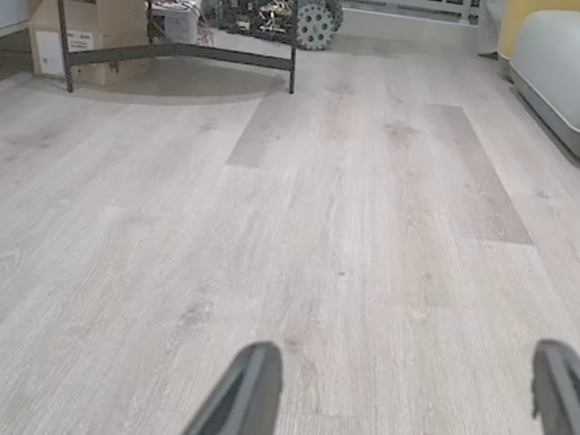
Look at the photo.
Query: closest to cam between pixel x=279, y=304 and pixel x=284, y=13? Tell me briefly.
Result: Pixel x=279, y=304 is closer.
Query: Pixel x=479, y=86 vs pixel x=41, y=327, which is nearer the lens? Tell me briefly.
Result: The closer one is pixel x=41, y=327.
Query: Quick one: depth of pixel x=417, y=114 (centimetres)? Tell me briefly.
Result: Around 225 cm.
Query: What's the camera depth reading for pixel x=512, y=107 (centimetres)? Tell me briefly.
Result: Roughly 244 cm from the viewpoint.
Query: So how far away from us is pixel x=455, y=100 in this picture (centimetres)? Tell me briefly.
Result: Its depth is about 250 cm.
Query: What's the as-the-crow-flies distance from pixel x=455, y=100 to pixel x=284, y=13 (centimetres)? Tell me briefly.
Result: About 111 cm, straight-line.
